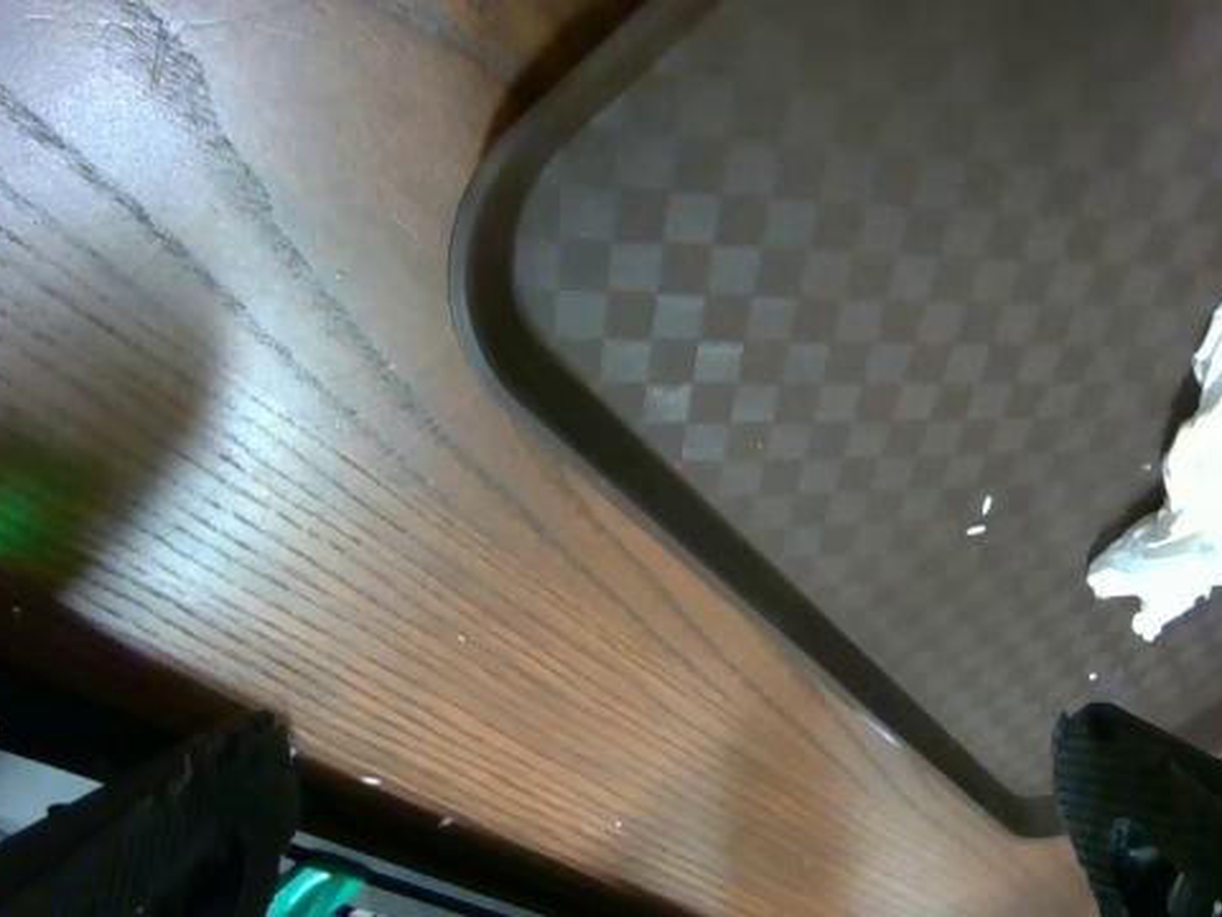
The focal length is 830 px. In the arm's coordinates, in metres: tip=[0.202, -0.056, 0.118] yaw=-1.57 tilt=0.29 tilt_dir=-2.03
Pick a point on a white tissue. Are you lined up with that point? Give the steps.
White tissue: pixel (1185, 551)
Spot straight below the gripper: (527, 314)
Offset right in the picture ≈ 0.217 m
Offset up in the picture ≈ -0.101 m
Picture right, in the arm's axes = (cos(yaw), sin(yaw)) = (cos(-1.57), sin(-1.57)) = (0.001, -1.000)
Picture up, in the arm's axes = (-sin(yaw), cos(yaw)) = (1.000, 0.001)
Move = offset right × picture right + offset up × picture up = 0.217 × (0.001, -1.000) + (-0.101) × (1.000, 0.001) = (-0.101, -0.217) m
Target = tip + move = (0.202, -0.056) + (-0.101, -0.217) = (0.101, -0.273) m
Length of the move = √((-0.101)² + (-0.217)²) = 0.239 m
Lined up (within 0.02 m)? 0.239 ≥ 0.02, so no
